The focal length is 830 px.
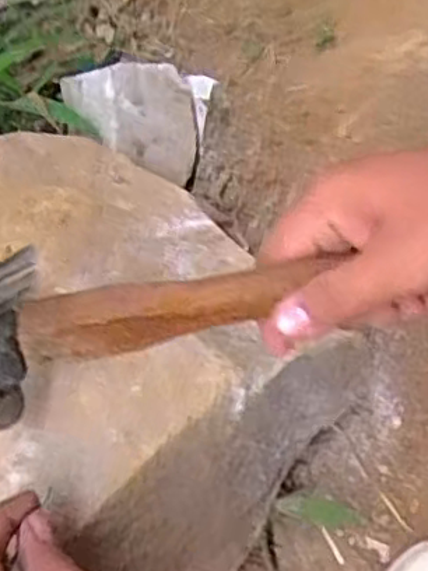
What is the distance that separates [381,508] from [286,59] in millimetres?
344

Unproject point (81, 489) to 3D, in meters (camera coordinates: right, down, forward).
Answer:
(-0.064, 0.098, 0.405)

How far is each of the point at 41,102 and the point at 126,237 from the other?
5.81 inches

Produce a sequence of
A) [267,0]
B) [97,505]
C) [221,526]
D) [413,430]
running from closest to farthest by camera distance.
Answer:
[97,505], [221,526], [413,430], [267,0]

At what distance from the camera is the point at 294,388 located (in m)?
0.479

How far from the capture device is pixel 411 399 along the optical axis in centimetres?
56.0

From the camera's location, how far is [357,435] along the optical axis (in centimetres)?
55.8

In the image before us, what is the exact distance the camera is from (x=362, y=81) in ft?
1.973

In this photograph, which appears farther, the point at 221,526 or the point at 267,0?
the point at 267,0

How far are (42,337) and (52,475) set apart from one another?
3.38 inches

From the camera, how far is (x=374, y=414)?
55.8 centimetres

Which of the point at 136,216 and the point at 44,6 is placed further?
the point at 44,6

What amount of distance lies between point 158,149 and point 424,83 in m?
0.194

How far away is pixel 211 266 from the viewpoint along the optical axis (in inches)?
19.76

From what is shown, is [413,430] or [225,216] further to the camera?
[225,216]

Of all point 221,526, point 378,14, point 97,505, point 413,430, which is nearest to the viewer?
point 97,505

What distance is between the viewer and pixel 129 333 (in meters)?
0.366

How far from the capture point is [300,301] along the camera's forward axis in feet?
1.204

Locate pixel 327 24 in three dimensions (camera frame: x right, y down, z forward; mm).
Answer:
(90, -206, 647)

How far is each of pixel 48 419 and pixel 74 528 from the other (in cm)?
5.5

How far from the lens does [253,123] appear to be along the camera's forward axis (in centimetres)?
64.1

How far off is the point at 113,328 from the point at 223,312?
4.9cm

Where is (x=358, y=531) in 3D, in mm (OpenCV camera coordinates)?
(94, 158, 549)
